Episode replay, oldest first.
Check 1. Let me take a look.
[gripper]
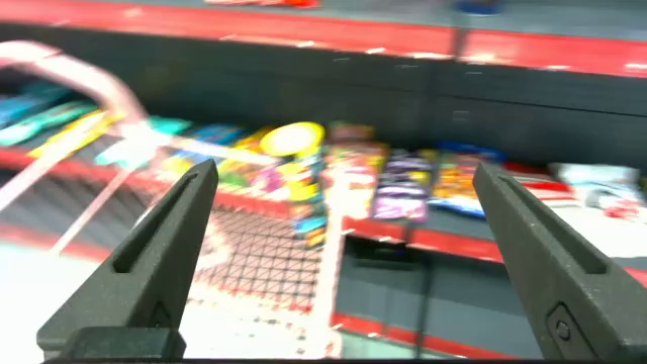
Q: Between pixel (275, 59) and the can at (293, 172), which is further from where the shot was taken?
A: pixel (275, 59)
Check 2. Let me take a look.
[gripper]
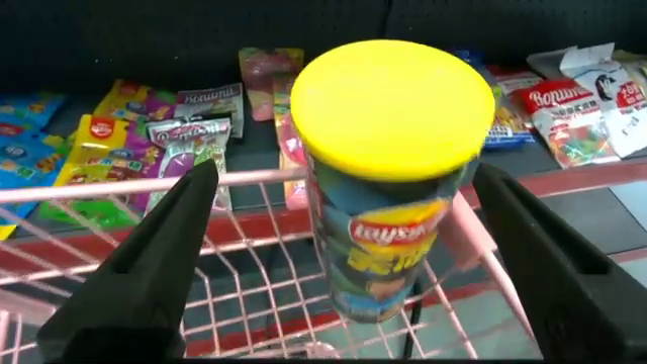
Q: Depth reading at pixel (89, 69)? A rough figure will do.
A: 20 in
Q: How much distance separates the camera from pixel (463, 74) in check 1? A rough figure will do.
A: 30 in
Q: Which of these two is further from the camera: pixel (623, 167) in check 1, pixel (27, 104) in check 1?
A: pixel (27, 104) in check 1
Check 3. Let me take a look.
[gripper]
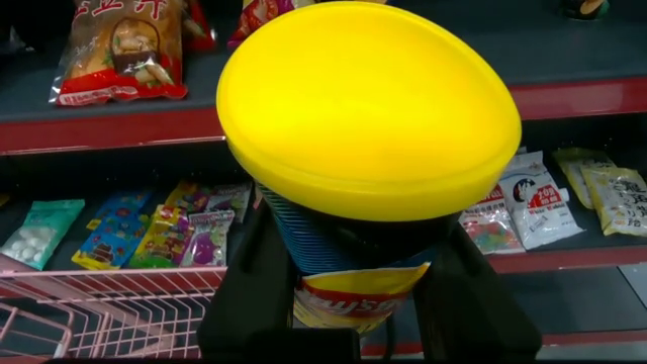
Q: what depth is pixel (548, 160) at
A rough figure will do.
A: 33 in
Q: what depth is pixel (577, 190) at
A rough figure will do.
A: 31 in
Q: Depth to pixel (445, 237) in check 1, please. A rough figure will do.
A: 28 in
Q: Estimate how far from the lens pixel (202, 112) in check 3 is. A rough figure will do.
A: 16 in
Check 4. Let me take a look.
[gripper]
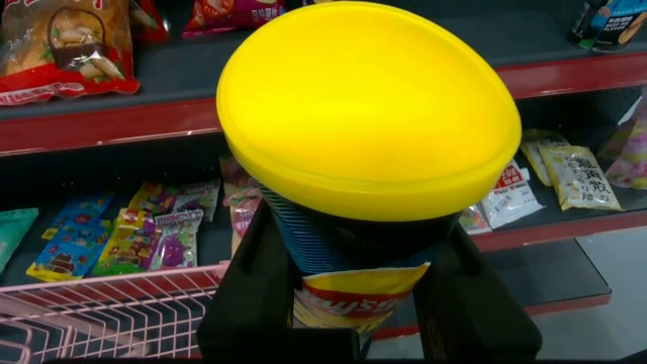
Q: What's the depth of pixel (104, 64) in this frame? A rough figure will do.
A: 15 in
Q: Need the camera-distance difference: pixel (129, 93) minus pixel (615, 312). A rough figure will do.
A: -28 in
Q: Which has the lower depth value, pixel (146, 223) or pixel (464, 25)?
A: pixel (464, 25)
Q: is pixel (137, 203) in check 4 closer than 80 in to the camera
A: yep
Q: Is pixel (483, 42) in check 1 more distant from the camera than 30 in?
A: nope
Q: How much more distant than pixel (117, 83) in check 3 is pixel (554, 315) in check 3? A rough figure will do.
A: 23 in
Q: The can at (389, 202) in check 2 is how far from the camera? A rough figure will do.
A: 4 in
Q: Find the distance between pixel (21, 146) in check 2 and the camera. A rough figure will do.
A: 16 in
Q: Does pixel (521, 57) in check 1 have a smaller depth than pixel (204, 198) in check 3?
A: yep
